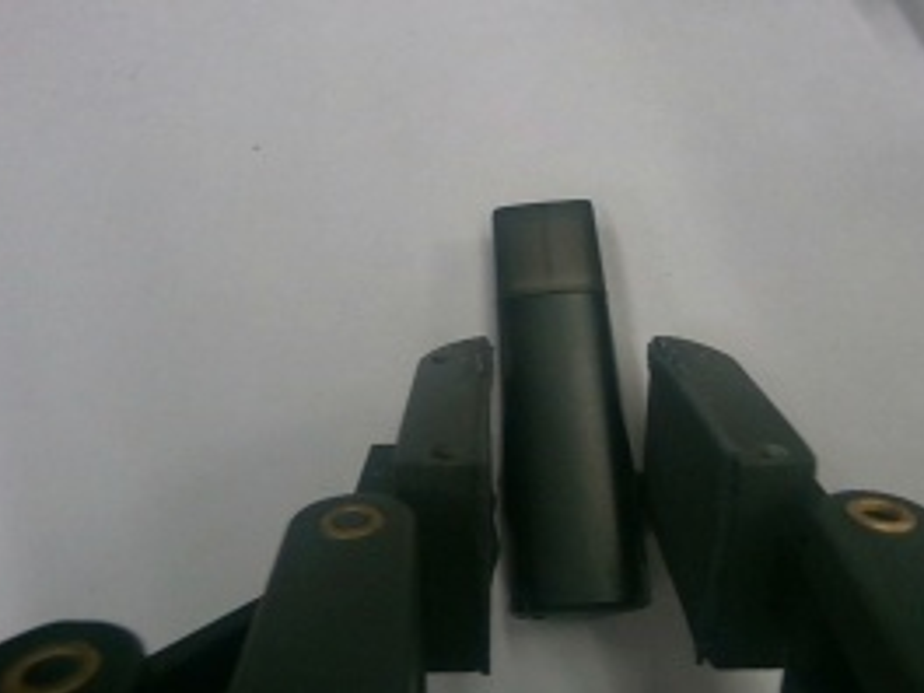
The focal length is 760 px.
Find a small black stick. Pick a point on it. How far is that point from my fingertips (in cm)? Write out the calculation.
Where the fingertips would meet: at (576, 463), depth ≈ 11.2 cm
Small black stick: at (568, 411), depth ≈ 9.7 cm
Ahead = object depth - fingertip depth = 9.7 - 11.2 = -1.5 cm
Right of the fingertips ≈ -0.2 cm
Down from the fingertips ≈ -0.8 cm
Distance = √(ahead² + right² + down²) = √((-1.5)² + (-0.2)² + (-0.8)²) = 1.7 cm
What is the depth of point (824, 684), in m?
0.067
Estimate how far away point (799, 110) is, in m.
0.127
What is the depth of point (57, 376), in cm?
12.1
